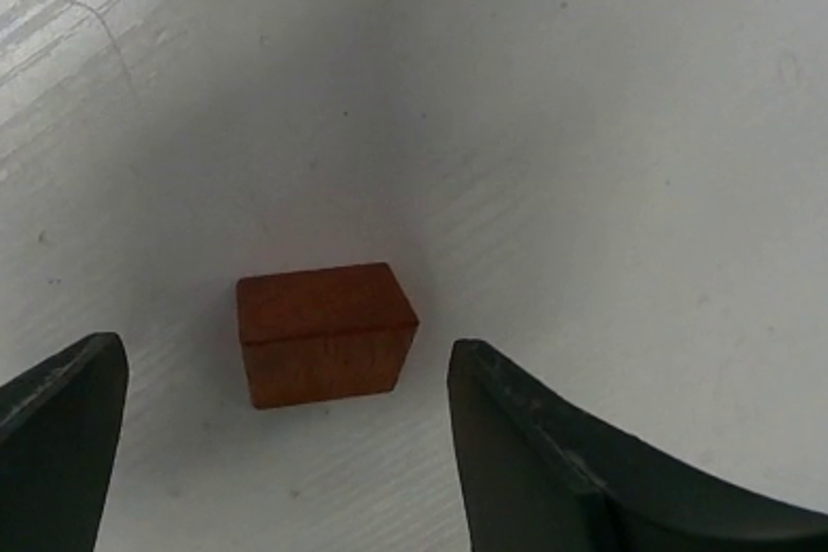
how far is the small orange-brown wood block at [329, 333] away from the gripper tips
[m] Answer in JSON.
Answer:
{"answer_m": 0.010}
